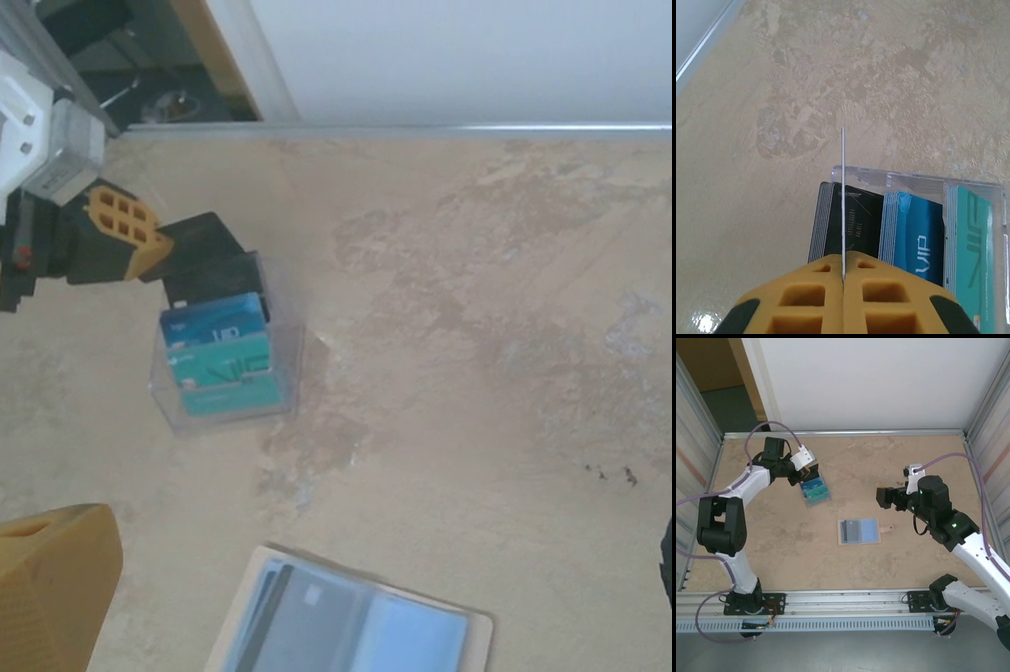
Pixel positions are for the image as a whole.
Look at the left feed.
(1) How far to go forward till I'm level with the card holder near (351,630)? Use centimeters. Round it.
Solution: Approximately 14 cm.
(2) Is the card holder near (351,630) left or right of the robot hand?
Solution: Left!
